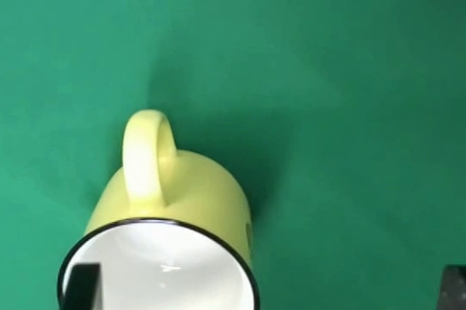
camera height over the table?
31.1 cm
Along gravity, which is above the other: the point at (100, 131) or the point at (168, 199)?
the point at (168, 199)
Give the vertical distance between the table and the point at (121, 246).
3.2 cm
